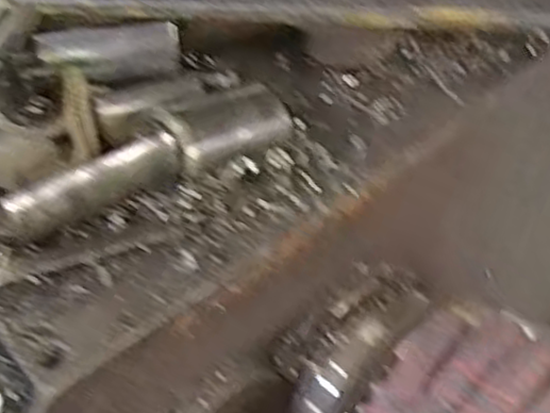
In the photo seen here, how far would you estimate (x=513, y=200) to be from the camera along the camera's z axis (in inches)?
26.77

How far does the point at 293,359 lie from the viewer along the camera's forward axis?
0.517m

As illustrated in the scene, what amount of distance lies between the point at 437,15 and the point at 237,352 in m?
0.238

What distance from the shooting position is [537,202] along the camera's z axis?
28.05 inches

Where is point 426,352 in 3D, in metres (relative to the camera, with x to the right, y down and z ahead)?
(0.084, 0.081, 0.452)

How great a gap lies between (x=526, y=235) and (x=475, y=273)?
2.93 inches

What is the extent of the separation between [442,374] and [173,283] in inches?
6.10

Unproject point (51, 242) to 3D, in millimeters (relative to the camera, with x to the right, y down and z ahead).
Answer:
(-137, 21, 464)

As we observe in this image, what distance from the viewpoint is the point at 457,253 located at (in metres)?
0.661

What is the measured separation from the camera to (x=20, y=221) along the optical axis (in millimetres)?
441

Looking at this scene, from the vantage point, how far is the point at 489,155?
0.612 metres

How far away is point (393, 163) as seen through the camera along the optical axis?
1.729 feet

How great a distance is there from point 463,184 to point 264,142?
7.08 inches

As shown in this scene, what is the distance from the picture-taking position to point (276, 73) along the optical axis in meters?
0.614

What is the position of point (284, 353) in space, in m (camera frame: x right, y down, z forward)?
(0.005, 0.094, 0.515)

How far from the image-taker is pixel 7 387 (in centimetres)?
39.0
